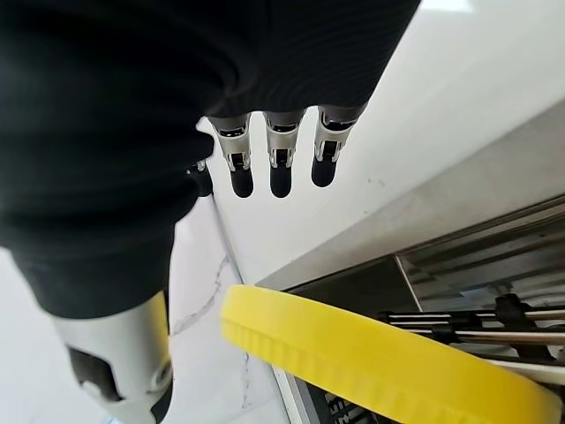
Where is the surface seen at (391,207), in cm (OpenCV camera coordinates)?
(7.2, -1.1, 16.2)

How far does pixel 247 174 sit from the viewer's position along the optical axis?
169mm

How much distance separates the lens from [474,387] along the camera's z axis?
8.9 cm

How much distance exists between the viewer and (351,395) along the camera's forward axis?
0.11 meters

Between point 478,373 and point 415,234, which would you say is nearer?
point 478,373

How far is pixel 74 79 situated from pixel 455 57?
13.2cm

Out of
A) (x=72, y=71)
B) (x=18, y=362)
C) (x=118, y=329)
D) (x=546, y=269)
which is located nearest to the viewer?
(x=72, y=71)

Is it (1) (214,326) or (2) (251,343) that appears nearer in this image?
(2) (251,343)

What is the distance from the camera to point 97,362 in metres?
0.07

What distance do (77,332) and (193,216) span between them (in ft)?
1.44

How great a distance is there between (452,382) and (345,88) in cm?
9.8

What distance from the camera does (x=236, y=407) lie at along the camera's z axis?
0.43 metres

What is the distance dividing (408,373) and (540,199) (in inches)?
3.11

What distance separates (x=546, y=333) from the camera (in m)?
0.10

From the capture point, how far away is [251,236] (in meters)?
0.46

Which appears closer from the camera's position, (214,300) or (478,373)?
(478,373)

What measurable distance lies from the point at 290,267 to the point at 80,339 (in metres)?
0.28

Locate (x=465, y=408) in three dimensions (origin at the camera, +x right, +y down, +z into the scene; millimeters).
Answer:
(64, 59, 90)

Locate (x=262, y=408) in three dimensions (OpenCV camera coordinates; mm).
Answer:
(-8, 291, 445)

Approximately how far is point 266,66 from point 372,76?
3.0cm

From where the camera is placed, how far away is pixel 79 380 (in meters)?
0.08

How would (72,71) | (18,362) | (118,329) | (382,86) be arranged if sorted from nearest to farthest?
(72,71) → (118,329) → (382,86) → (18,362)

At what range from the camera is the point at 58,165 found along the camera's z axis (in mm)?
51
